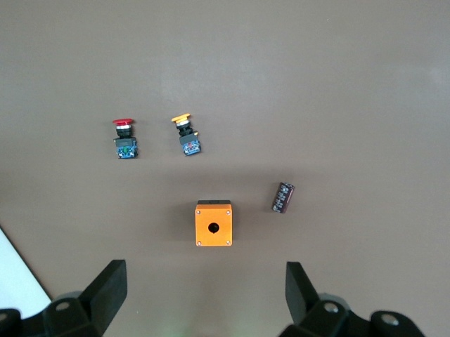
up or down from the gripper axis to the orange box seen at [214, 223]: down
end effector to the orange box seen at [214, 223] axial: 376 millimeters
